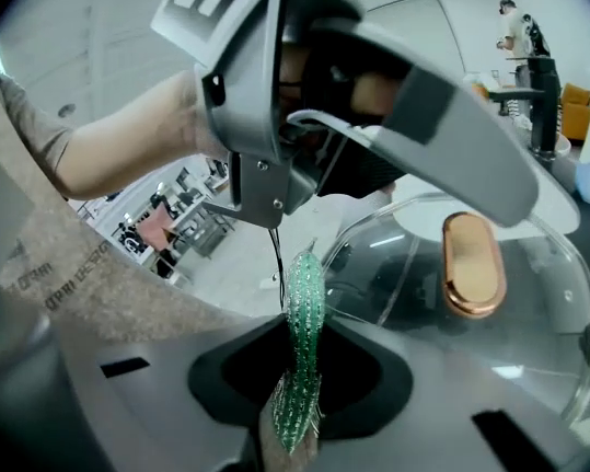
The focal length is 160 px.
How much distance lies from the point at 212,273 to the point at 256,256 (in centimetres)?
74.8

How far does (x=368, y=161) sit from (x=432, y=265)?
129 millimetres

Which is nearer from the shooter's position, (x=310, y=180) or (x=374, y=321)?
(x=310, y=180)

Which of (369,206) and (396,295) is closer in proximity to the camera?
(396,295)

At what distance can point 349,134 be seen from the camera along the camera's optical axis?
0.06 meters

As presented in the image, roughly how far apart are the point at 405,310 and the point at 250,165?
0.585 ft

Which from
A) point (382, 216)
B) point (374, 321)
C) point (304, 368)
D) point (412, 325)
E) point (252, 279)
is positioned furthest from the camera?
point (252, 279)

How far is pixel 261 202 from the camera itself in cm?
11.2

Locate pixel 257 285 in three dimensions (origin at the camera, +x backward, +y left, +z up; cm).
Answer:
(-151.1, 35.2, -46.3)

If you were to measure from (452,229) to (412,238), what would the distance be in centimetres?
9.9

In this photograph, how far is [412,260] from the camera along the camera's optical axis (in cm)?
15.9

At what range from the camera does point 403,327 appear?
0.392ft

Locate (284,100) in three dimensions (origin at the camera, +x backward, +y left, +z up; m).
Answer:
(-0.067, 0.006, 0.067)

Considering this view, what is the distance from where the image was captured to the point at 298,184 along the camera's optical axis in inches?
4.11

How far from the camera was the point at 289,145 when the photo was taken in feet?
0.30

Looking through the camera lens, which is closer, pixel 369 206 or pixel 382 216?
pixel 382 216

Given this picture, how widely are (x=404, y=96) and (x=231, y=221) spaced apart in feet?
11.02

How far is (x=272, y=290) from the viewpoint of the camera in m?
1.37

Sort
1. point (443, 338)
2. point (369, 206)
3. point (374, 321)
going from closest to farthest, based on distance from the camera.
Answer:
point (443, 338) < point (374, 321) < point (369, 206)

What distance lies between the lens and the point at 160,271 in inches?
87.02

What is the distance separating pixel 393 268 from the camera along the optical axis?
166 millimetres

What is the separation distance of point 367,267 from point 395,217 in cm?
9.4

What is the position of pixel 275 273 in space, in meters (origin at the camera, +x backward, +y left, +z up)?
(-1.514, 0.184, -0.346)
